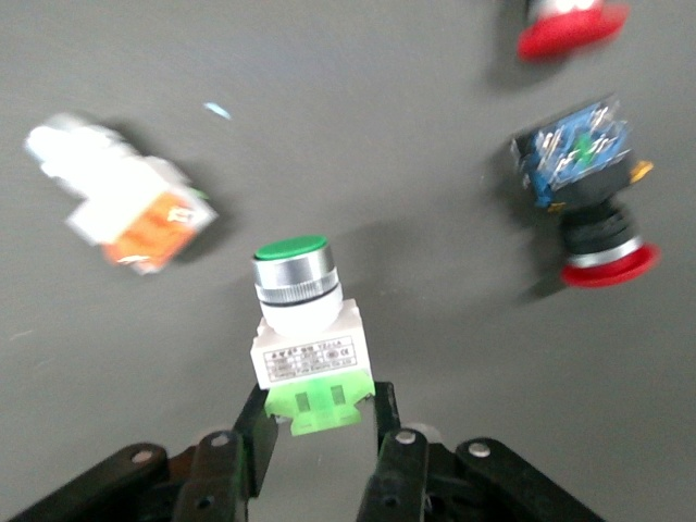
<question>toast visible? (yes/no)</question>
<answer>No.</answer>
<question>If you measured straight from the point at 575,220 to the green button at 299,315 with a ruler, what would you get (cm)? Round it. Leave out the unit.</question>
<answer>13</answer>
